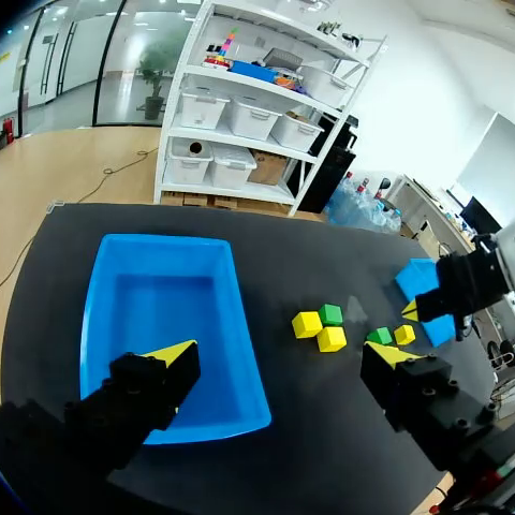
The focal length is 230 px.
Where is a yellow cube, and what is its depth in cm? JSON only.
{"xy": [306, 322], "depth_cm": 31.4}
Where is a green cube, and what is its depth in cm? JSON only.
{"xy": [329, 313], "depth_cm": 34.2}
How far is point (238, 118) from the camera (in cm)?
114.3
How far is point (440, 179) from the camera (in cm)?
265.1
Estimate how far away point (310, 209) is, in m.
2.008
